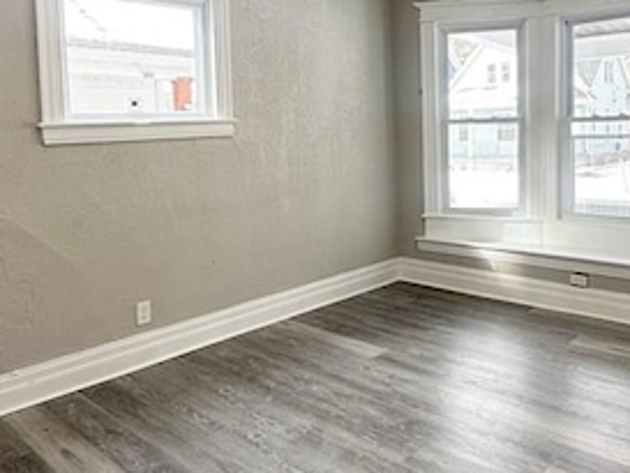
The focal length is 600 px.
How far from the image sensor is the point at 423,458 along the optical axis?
2400mm

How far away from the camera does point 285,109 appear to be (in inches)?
156

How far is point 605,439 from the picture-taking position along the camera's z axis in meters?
2.45

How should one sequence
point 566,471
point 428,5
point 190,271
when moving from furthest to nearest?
point 428,5, point 190,271, point 566,471

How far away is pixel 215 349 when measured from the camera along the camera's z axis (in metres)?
3.62

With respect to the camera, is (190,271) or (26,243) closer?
(26,243)

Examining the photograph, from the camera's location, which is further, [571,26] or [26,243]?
[571,26]

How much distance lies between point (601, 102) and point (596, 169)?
1.55 feet

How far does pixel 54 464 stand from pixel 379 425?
130cm

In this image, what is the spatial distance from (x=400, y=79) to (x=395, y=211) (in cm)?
108

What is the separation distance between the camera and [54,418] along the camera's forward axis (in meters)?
2.86

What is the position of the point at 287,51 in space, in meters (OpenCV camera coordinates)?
(-0.18, -1.27, 3.92)

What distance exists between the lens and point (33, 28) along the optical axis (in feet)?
9.20

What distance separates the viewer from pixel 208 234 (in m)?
3.66

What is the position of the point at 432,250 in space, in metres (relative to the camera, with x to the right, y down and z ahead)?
(0.95, 0.08, 4.74)

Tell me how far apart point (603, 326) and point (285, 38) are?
275cm

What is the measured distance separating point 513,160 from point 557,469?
268 centimetres

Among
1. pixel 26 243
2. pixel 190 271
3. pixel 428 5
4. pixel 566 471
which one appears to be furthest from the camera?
pixel 428 5

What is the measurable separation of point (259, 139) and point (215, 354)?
135cm

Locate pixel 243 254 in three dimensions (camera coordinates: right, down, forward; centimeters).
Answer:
(-44, 9, 387)

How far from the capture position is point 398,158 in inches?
192

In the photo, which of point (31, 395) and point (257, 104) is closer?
point (31, 395)

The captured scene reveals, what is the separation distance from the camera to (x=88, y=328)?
3.20 metres
